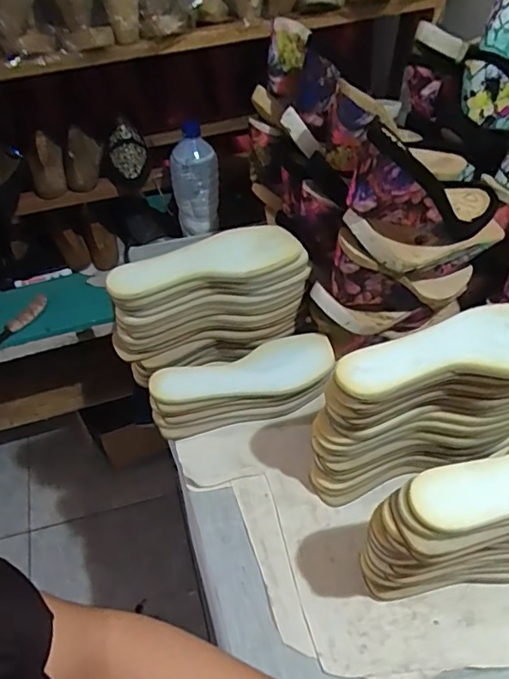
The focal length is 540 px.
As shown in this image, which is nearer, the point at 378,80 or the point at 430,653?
the point at 430,653

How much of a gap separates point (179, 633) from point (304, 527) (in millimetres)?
257

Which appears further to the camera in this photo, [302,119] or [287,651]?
[302,119]

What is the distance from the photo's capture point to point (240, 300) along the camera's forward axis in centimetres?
67.9

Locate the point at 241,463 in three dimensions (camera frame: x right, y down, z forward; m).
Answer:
(-0.016, 0.154, 0.665)

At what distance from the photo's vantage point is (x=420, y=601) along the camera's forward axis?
21.94 inches

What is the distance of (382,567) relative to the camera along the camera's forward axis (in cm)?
49.5

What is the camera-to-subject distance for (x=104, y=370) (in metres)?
1.412

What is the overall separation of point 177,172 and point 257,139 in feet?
0.761

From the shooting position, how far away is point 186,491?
640 millimetres

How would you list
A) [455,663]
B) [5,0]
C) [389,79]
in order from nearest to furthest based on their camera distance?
1. [455,663]
2. [5,0]
3. [389,79]

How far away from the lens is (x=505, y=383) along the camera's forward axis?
53.0cm

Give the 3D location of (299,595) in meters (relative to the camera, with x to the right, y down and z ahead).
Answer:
(0.046, 0.268, 0.560)

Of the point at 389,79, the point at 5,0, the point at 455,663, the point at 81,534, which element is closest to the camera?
the point at 455,663

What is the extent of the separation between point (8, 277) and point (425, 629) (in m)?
0.953

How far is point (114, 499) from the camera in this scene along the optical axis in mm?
1424

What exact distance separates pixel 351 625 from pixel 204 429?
0.915 ft

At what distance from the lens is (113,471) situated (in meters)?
1.451

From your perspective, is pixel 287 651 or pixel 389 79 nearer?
pixel 287 651

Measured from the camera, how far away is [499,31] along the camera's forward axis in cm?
69.5

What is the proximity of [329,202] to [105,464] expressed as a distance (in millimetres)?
1069

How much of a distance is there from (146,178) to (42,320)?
1.100ft

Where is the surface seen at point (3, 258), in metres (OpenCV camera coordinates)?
(-0.496, -0.159, 1.049)
